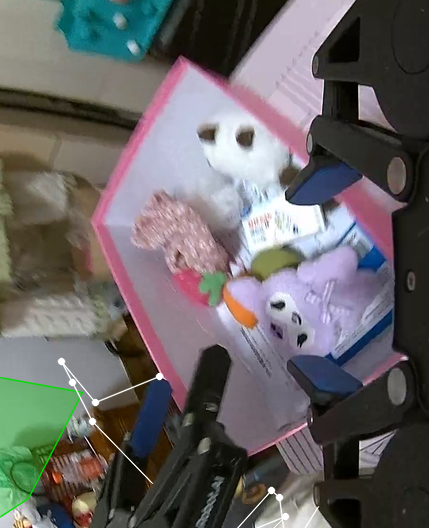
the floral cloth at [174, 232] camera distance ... 312 mm
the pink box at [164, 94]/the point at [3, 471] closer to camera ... the pink box at [164, 94]
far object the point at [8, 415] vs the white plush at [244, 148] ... the point at [8, 415]
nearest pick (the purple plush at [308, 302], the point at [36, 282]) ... the purple plush at [308, 302]
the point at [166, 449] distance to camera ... 981 mm
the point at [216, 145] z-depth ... 297 mm
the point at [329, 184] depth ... 119 mm
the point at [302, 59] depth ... 311 mm
